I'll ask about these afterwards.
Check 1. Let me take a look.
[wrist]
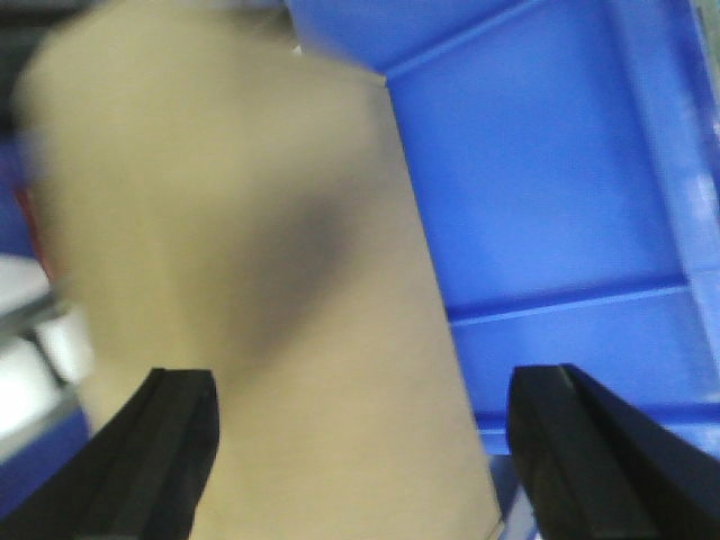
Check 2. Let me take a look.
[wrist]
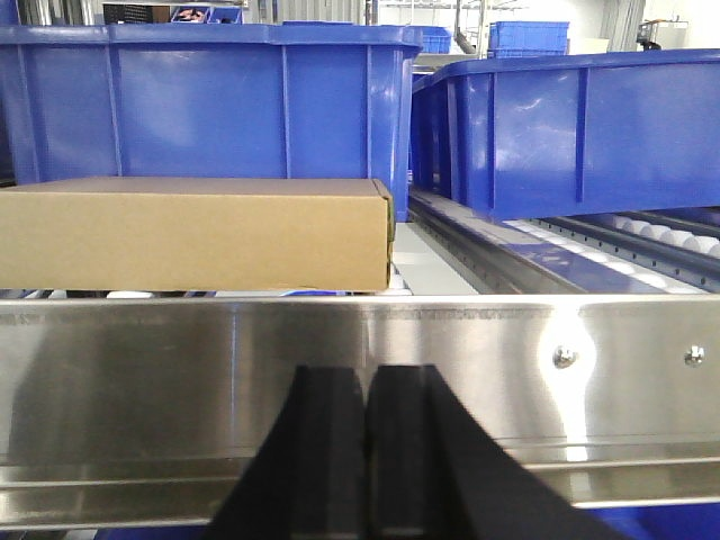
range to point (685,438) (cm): 25.4
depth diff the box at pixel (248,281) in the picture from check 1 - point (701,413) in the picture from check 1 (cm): -3.5
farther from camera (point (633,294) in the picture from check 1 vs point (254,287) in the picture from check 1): point (633,294) in the picture from check 1
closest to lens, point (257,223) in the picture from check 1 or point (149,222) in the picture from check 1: point (149,222) in the picture from check 1
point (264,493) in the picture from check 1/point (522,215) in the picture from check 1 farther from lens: point (522,215) in the picture from check 1
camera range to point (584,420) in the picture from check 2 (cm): 24.9
